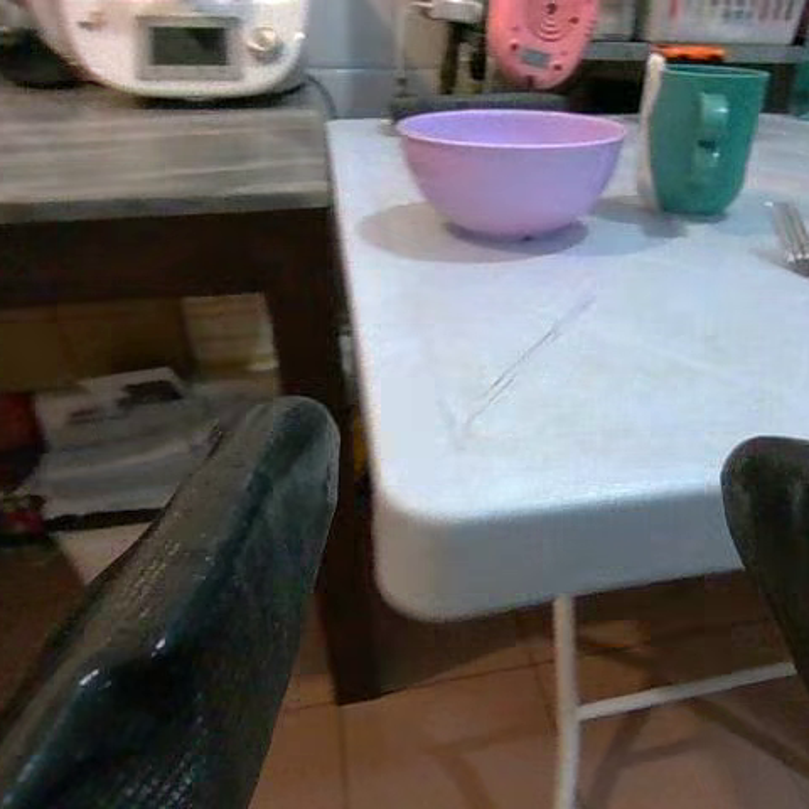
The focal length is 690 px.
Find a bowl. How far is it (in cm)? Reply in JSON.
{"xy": [509, 167], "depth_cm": 38.1}
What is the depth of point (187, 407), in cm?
107.2
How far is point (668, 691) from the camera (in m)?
0.959
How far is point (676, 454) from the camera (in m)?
0.243
